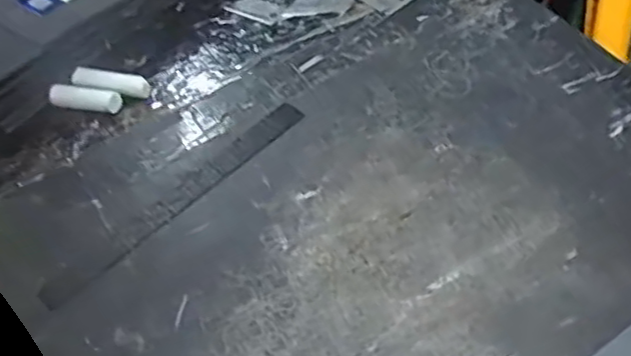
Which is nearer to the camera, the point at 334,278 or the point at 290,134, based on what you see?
the point at 334,278

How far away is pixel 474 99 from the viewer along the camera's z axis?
0.333 m

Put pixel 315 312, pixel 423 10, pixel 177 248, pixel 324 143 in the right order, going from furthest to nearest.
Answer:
pixel 423 10
pixel 324 143
pixel 177 248
pixel 315 312

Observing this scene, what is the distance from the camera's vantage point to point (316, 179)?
309 mm

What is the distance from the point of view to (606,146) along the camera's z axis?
1.012 feet

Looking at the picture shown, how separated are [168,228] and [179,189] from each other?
0.021m

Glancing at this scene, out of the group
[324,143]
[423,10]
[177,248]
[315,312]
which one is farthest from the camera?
[423,10]

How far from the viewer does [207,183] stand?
31.2 centimetres

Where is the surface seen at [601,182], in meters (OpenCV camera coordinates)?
(0.123, 0.002, 0.291)

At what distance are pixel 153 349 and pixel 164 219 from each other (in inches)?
2.48

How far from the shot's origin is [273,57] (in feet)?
1.301

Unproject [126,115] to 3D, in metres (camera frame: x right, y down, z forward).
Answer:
(-0.106, -0.035, 0.377)

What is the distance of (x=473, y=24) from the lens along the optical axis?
0.368 m

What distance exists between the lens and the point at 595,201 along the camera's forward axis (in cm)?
28.6

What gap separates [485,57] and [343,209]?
12.1 cm

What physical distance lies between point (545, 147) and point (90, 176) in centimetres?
21.3

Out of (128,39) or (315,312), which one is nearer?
(315,312)

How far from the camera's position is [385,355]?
252 mm

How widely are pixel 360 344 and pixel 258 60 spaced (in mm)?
199

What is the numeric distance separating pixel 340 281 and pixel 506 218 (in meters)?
0.076

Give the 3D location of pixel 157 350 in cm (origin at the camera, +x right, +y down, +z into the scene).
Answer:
(-6.1, 6.6, 26.0)

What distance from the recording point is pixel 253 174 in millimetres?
314

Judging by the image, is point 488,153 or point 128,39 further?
point 128,39
